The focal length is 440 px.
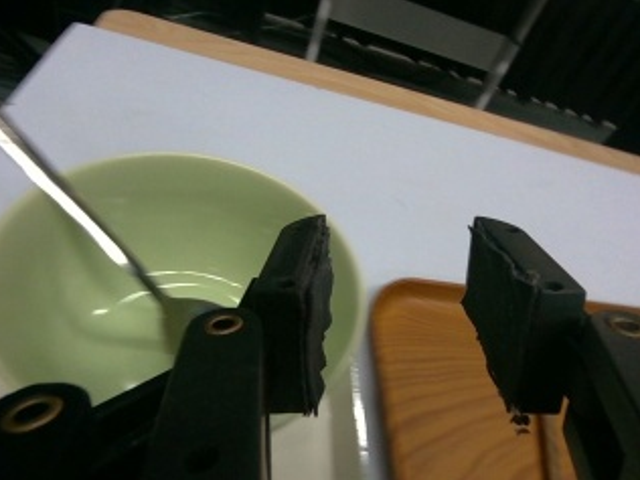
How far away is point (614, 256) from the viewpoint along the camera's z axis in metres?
0.36

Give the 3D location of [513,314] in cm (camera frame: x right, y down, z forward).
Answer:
(3.6, 1.4, 7.8)

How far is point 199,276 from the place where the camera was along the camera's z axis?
210 mm

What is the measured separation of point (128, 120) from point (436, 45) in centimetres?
160.4

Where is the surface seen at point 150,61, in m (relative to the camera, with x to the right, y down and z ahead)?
(-0.132, -0.140, 0.356)

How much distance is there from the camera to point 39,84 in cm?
29.8

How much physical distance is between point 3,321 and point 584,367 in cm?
14.7

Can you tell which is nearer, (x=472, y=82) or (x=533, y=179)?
(x=533, y=179)

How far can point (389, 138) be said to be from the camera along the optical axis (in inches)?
15.09

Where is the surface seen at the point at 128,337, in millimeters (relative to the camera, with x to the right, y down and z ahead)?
(-78, 40, 188)

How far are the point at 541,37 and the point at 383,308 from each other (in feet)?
7.46

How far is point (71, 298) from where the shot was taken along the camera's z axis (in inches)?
6.93

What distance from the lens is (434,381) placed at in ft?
0.72

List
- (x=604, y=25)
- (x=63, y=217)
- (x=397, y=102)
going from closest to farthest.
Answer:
1. (x=63, y=217)
2. (x=397, y=102)
3. (x=604, y=25)

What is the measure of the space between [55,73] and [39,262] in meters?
0.21

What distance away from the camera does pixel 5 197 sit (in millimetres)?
232

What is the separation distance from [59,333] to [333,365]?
10.1cm

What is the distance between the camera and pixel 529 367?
74 millimetres

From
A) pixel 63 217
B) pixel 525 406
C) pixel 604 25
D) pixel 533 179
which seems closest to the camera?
pixel 525 406

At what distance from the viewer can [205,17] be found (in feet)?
5.66

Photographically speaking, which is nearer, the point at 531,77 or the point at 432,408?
the point at 432,408

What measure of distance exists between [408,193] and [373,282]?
0.331 feet

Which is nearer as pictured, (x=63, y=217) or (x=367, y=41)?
(x=63, y=217)
